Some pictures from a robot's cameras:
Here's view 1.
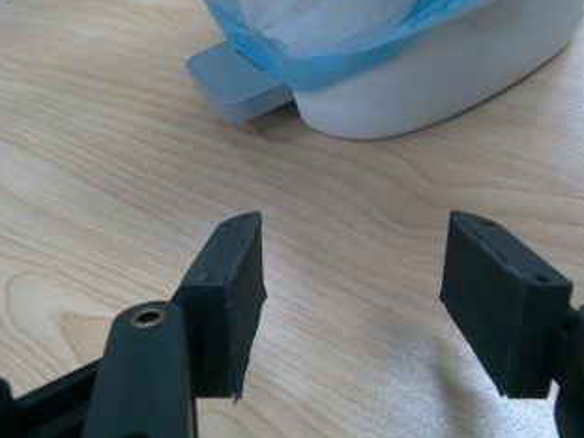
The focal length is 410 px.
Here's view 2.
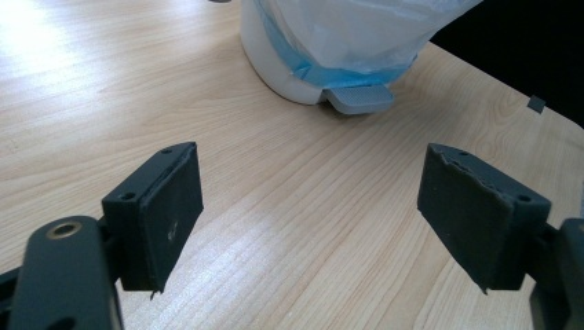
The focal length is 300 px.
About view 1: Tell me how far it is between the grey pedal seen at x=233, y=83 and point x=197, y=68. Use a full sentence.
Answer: The Euclidean distance from the grey pedal seen at x=233, y=83 to point x=197, y=68 measures 3.2 centimeters.
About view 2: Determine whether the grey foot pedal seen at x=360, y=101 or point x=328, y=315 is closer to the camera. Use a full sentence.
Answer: The grey foot pedal seen at x=360, y=101 and point x=328, y=315 differ in depth, and the closer of them is point x=328, y=315.
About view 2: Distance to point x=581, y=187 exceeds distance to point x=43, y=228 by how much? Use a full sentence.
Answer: The range offset of point x=581, y=187 beyond point x=43, y=228 is 26.3 centimeters.
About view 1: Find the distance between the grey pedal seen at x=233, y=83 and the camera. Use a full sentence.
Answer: Measured from the camera, the grey pedal seen at x=233, y=83 is 19.5 centimeters away.
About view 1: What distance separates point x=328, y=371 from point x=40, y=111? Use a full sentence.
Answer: The actual distance between point x=328, y=371 and point x=40, y=111 is close to 28.1 centimeters.
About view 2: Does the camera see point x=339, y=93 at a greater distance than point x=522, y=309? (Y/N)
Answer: Y
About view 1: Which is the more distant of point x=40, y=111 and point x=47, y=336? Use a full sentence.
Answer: Comparing point x=40, y=111 with point x=47, y=336, the object at greater depth is point x=40, y=111.
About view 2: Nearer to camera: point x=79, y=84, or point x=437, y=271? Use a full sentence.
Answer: Between point x=79, y=84 and point x=437, y=271, the one more in the foreground is point x=437, y=271.
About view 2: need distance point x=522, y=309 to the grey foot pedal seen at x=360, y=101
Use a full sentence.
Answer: In the real scene, point x=522, y=309 and the grey foot pedal seen at x=360, y=101 are separated by 20.7 centimeters, point to point.
